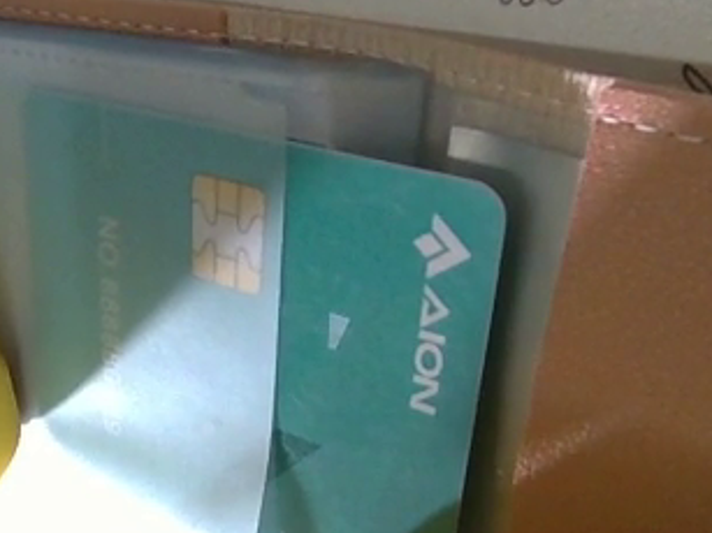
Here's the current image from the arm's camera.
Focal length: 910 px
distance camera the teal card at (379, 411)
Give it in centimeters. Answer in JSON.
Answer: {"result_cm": 8.6}
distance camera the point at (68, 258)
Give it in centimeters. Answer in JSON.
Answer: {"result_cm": 10.1}
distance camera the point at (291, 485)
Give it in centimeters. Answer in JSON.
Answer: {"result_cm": 9.4}
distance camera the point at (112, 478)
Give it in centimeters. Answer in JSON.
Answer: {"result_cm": 10.9}
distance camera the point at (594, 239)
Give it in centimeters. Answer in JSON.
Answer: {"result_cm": 7.3}
